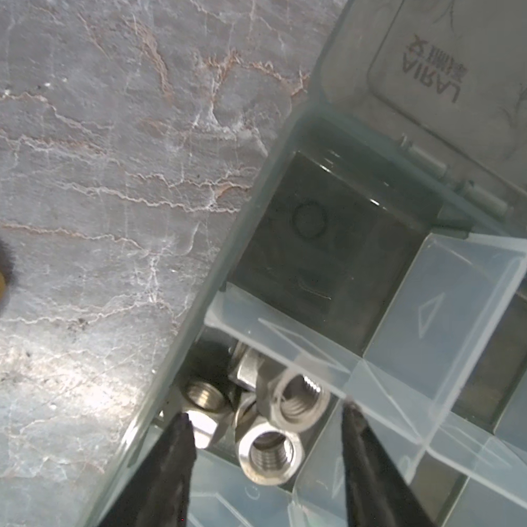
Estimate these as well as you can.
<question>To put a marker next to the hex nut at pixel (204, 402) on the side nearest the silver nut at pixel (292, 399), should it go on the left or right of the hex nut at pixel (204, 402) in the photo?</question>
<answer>right</answer>
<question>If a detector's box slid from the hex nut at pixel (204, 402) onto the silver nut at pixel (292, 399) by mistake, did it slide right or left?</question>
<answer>right</answer>
